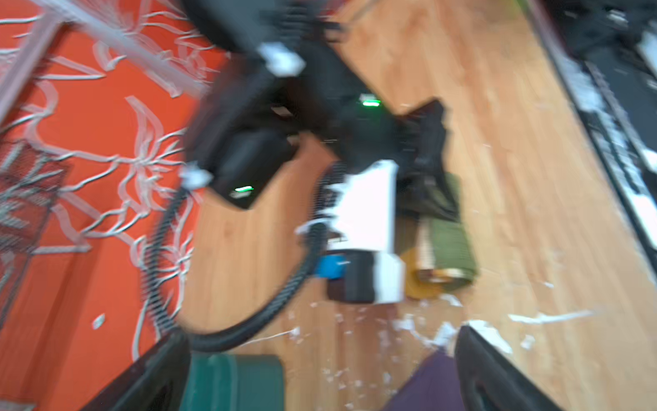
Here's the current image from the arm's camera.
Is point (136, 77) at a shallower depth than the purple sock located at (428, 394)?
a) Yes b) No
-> b) No
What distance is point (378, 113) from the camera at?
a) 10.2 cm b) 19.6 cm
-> b) 19.6 cm
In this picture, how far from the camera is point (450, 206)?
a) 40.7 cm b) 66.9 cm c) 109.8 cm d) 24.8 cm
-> d) 24.8 cm
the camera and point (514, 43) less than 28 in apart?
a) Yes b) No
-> a) Yes
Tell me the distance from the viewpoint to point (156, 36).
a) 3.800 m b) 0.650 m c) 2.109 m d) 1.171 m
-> b) 0.650 m
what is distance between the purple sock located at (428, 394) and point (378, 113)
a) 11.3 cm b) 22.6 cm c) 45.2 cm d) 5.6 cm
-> b) 22.6 cm
